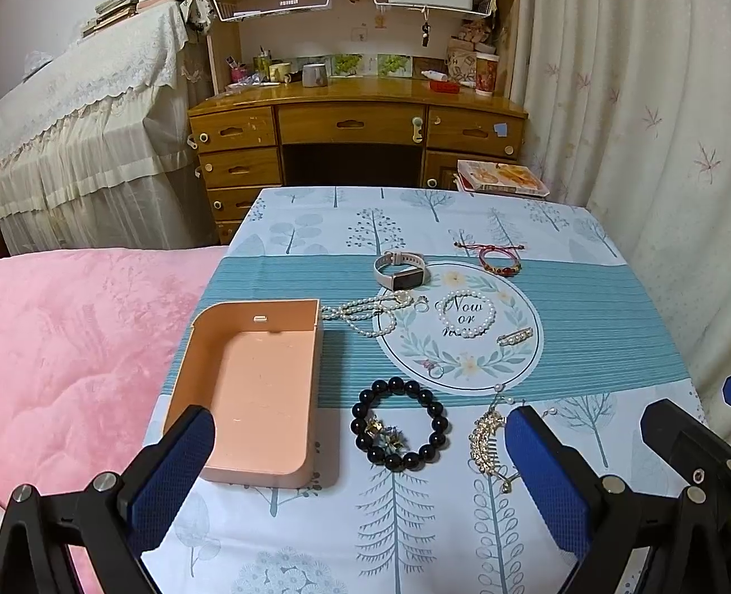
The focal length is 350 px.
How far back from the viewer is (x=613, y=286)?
434 millimetres

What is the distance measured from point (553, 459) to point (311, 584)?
0.230 metres

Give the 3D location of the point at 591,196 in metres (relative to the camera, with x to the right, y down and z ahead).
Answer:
(0.543, -0.247, 0.677)

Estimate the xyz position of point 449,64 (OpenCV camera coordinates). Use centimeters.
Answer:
(36.8, -100.2, 121.5)

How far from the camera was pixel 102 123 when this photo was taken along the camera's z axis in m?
0.931

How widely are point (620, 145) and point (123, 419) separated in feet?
3.476

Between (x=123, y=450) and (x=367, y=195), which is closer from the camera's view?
(x=123, y=450)

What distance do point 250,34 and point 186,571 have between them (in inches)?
70.74

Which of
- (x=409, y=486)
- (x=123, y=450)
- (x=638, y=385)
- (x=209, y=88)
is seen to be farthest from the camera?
(x=209, y=88)

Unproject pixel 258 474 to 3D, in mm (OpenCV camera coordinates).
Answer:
(-79, 132, 224)

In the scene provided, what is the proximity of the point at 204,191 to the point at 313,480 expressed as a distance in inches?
54.97

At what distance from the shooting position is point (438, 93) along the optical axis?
106.4 cm

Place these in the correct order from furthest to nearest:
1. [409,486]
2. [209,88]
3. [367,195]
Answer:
1. [209,88]
2. [367,195]
3. [409,486]

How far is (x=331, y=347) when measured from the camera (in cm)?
36.1

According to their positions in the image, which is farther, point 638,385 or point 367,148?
point 367,148

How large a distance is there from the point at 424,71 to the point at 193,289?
1.369 metres

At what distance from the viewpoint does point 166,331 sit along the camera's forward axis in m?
0.532

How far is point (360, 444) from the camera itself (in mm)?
276

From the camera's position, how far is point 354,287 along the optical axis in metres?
0.427

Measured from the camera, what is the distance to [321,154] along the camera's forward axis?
113.6cm

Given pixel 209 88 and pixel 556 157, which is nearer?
pixel 556 157

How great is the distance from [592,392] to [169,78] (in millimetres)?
1481

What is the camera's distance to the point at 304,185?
124.4 centimetres
